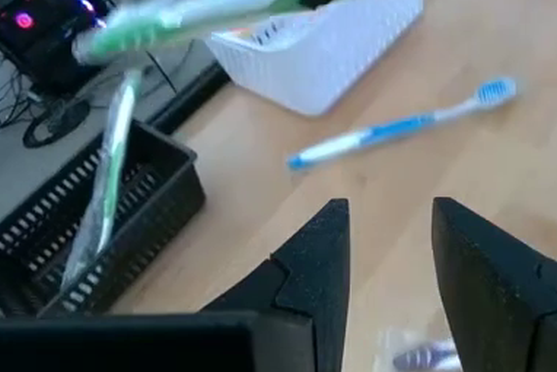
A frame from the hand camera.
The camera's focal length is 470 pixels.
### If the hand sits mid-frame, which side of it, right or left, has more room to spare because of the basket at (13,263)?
right

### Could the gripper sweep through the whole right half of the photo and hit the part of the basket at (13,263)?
no

